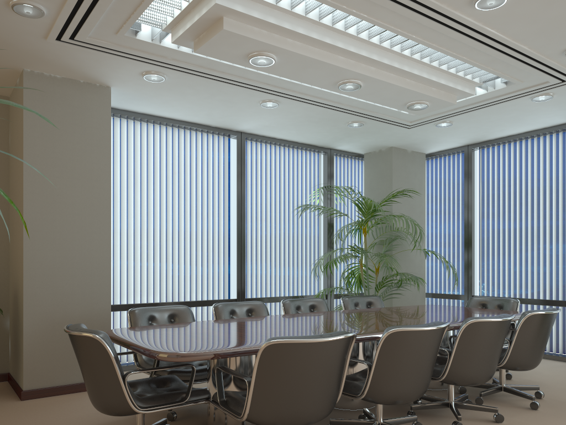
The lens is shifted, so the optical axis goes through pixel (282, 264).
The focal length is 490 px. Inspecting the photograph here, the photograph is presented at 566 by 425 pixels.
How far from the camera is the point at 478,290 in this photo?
24.2 ft

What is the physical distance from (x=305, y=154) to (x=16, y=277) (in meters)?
4.38

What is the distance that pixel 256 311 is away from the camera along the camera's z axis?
5.10 metres

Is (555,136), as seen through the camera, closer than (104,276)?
No

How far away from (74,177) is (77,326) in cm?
221

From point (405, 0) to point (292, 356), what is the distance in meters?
2.50

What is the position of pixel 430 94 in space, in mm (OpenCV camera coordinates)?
(1416, -1622, 4668)

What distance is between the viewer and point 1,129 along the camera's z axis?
5.19 m

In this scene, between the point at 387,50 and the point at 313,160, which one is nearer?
the point at 387,50

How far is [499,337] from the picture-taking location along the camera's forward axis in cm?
367

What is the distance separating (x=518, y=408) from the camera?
4212 mm

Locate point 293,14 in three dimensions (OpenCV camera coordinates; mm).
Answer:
(77, -1795, 3500)

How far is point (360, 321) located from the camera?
4207mm

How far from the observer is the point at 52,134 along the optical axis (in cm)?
462

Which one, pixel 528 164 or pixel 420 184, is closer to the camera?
pixel 528 164

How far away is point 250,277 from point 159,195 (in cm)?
168

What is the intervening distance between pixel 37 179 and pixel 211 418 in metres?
2.78

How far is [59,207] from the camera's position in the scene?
4.65m

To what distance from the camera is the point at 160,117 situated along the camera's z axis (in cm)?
593

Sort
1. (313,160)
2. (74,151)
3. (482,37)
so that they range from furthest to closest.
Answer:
(313,160), (74,151), (482,37)

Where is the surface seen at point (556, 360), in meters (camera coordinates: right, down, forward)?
(3.54, 1.24, 6.30)

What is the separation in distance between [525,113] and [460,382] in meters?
3.77

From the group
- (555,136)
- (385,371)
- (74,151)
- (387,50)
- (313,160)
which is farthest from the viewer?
(313,160)
